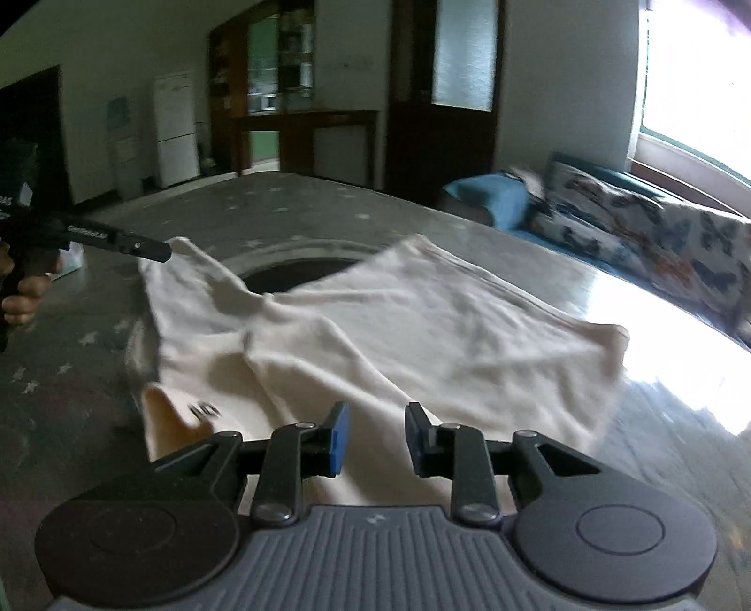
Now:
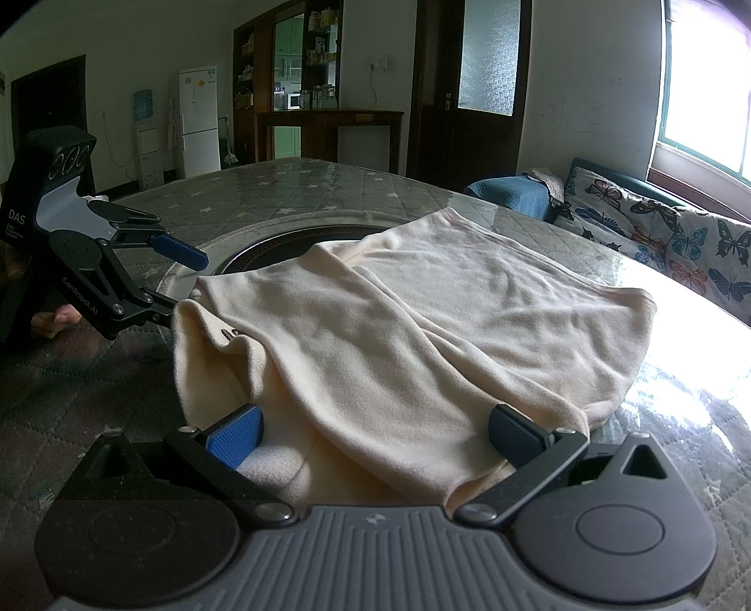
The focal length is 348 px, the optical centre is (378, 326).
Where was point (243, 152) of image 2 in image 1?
[221, 156]
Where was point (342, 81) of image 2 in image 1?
[317, 80]
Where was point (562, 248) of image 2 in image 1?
[536, 269]
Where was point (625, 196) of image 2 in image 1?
[606, 190]
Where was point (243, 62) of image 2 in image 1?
[217, 65]
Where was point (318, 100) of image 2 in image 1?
[293, 101]
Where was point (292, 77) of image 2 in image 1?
[267, 78]
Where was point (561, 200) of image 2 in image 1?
[540, 197]
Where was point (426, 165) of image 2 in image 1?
[402, 164]
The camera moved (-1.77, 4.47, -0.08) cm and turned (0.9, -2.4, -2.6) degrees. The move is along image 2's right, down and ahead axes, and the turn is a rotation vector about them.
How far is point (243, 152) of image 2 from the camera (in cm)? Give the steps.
Match in image 1: (221, 156)
Lens distortion: too large to triangulate
Depth by eye ~ 392.0 cm
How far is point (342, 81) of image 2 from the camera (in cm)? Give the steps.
Match in image 1: (317, 80)
Lens distortion: too large to triangulate
Depth by eye ~ 240.6 cm
